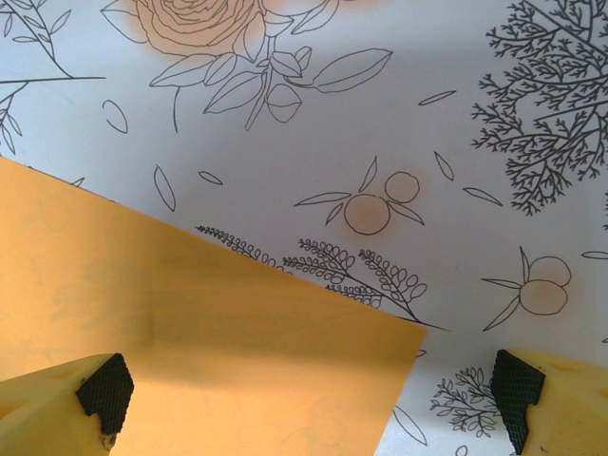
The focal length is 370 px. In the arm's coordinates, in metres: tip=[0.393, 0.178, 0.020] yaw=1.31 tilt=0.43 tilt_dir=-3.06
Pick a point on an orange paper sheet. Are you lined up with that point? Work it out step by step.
Orange paper sheet: pixel (252, 361)
Going straight down, the gripper lands at: (315, 358)
Error right in the image ≈ -0.017 m
Error up in the image ≈ -0.001 m
Image right, in the arm's axes = (cos(yaw), sin(yaw)) = (cos(1.31), sin(1.31)) = (0.258, 0.966)
Image up, in the arm's axes = (-sin(yaw), cos(yaw)) = (-0.966, 0.258)
Move = error right · image right + error up · image up = -0.017 · (0.258, 0.966) + (-0.001) · (-0.966, 0.258) = (-0.003, -0.017) m
Target = tip + move = (0.393, 0.178) + (-0.003, -0.017) = (0.390, 0.161) m
Distance to move = √((-0.003)² + (-0.017)²) = 0.017 m
Lined up (within 0.02 m)? 0.017 < 0.02, so yes
